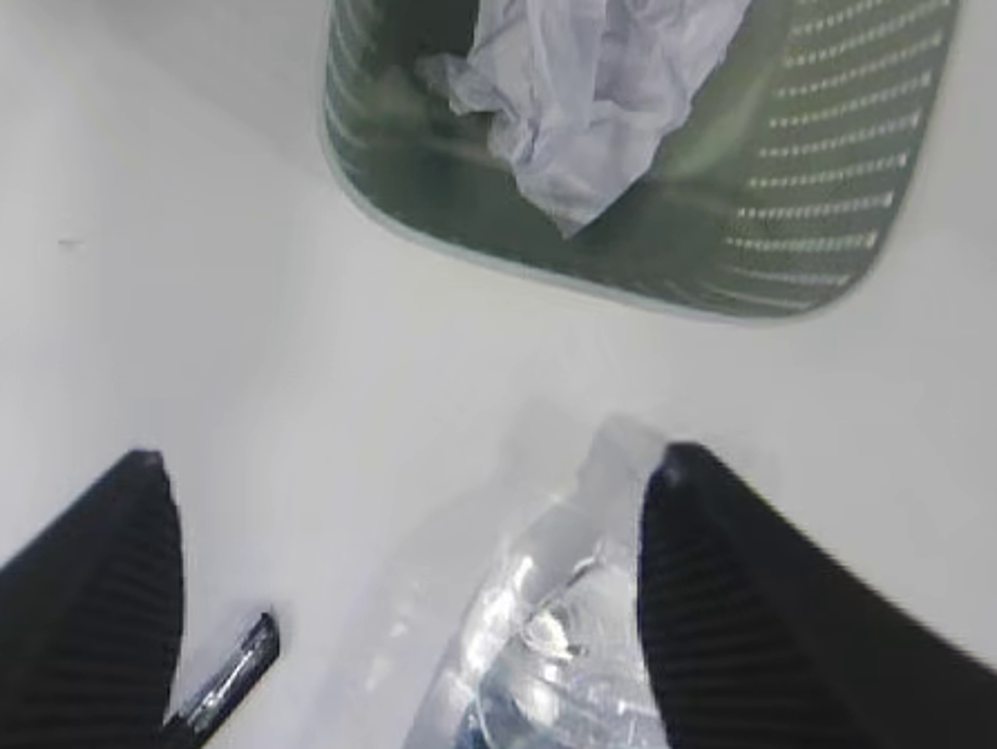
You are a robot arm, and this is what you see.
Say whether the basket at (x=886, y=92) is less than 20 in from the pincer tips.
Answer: Yes.
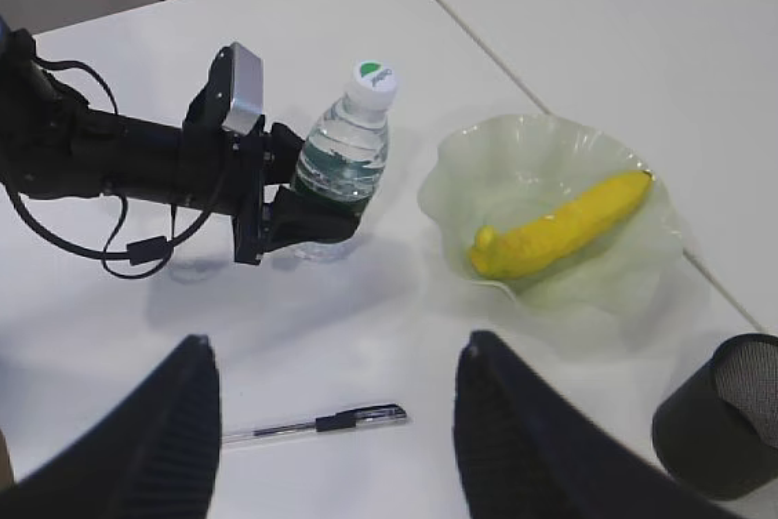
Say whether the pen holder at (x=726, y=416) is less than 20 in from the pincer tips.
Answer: Yes.
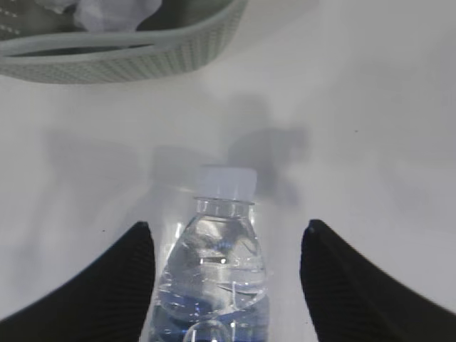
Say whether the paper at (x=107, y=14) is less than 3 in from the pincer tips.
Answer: No.
